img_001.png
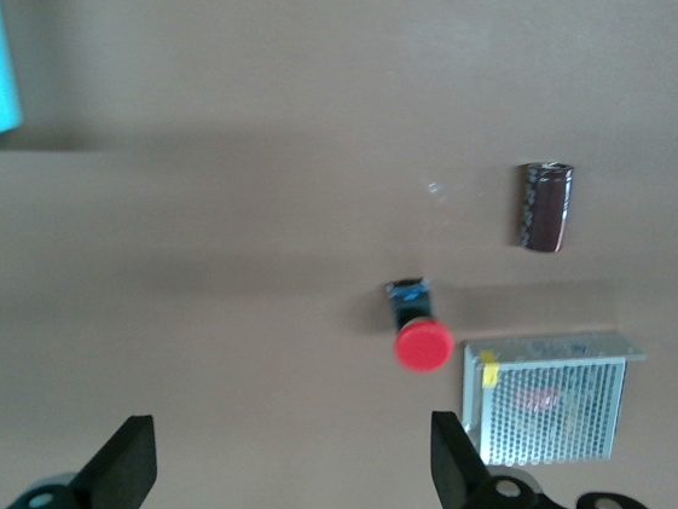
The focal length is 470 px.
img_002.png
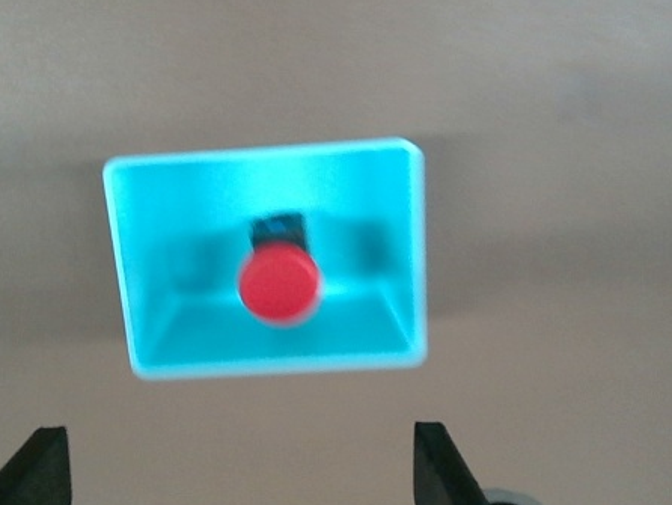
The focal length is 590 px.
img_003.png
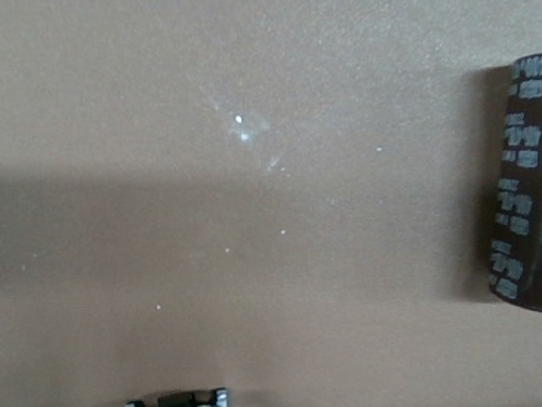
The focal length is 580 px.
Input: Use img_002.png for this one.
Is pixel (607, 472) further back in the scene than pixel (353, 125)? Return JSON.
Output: {"answer": true}
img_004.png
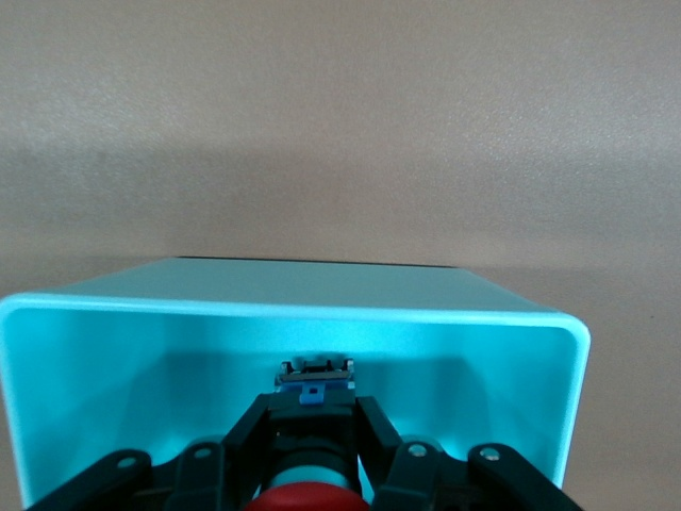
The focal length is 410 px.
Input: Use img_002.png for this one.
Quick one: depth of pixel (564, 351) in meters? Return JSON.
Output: {"answer_m": 0.375}
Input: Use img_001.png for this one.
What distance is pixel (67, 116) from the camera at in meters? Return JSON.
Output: {"answer_m": 0.327}
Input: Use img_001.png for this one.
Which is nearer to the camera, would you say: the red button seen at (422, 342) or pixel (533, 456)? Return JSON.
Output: {"answer": "red button seen at (422, 342)"}
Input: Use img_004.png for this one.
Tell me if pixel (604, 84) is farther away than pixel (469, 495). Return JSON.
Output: {"answer": true}
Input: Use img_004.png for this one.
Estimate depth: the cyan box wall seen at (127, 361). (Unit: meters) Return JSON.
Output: {"answer_m": 0.147}
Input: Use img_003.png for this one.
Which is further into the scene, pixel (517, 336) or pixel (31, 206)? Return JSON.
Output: {"answer": "pixel (517, 336)"}
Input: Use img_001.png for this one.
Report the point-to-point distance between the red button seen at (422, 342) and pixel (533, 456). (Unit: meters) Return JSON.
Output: {"answer_m": 0.174}
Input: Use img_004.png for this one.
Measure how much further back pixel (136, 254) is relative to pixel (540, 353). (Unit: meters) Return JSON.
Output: {"answer_m": 0.053}
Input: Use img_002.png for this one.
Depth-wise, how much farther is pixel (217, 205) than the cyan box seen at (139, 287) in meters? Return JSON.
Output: {"answer_m": 0.045}
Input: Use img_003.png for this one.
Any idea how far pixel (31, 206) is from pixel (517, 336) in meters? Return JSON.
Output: {"answer_m": 0.140}
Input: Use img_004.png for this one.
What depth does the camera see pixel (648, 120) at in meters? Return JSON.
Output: {"answer_m": 0.154}
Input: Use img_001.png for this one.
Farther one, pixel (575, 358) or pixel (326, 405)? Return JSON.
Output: {"answer": "pixel (326, 405)"}
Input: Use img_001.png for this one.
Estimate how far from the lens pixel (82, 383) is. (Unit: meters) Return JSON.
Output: {"answer_m": 0.408}
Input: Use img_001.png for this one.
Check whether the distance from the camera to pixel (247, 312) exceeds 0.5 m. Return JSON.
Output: {"answer": false}
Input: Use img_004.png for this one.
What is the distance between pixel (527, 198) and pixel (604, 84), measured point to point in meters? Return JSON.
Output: {"answer_m": 0.048}
